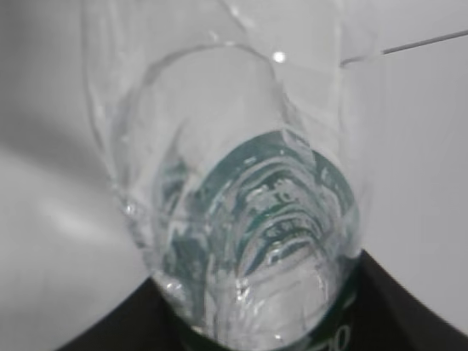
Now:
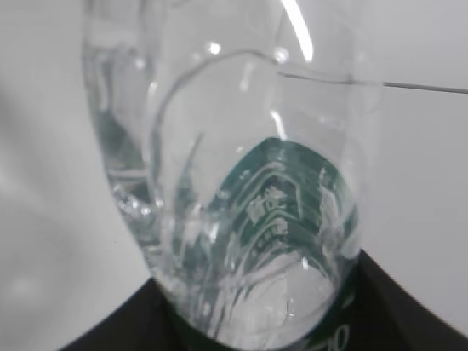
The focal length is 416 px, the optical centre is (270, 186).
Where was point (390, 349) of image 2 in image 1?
on the gripper
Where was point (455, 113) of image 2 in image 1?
out of view
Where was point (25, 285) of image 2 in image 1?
hidden
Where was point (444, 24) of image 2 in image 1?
out of view
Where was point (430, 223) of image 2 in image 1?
out of view
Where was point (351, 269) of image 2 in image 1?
on the gripper
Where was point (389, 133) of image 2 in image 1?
out of view
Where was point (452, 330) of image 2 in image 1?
on the gripper
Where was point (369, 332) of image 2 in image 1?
on the gripper
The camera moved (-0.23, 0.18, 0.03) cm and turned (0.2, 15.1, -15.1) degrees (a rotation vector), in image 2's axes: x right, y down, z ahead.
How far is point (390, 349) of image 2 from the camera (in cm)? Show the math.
Match in image 1: it moves with the camera, so can't triangulate
Depth: about 7.7 cm
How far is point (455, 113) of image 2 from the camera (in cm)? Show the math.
Match in image 1: out of view, so can't triangulate
Depth: about 46.6 cm
